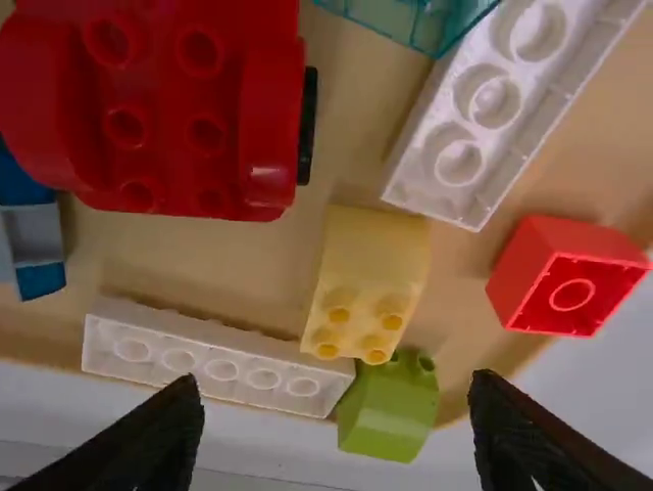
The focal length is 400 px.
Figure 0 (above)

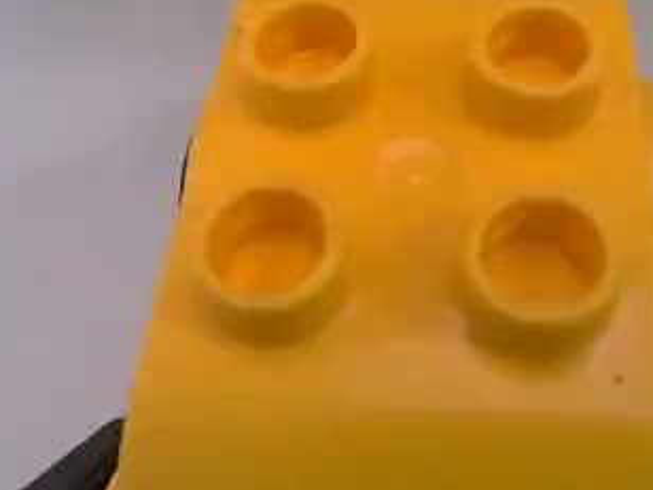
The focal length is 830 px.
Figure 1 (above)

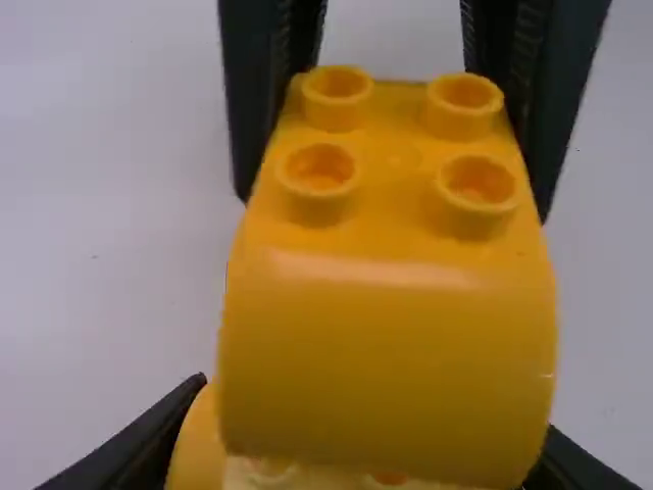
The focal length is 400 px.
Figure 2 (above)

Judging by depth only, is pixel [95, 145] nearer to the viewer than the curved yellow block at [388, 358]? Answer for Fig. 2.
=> nope
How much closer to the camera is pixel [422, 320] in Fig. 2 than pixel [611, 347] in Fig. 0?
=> 0.137 m
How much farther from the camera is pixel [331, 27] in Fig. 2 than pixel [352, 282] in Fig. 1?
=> 0.157 m
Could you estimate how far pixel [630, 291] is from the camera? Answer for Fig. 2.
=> around 0.118 m
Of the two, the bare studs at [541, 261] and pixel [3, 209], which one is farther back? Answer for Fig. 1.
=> pixel [3, 209]
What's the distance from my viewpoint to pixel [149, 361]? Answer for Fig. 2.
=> around 0.111 m
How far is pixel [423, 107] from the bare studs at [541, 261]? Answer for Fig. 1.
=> around 0.018 m
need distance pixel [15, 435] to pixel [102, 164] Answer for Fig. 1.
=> around 0.042 m
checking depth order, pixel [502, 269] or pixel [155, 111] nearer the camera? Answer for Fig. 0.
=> pixel [155, 111]
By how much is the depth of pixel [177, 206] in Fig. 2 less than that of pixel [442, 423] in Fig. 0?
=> 0.037 m
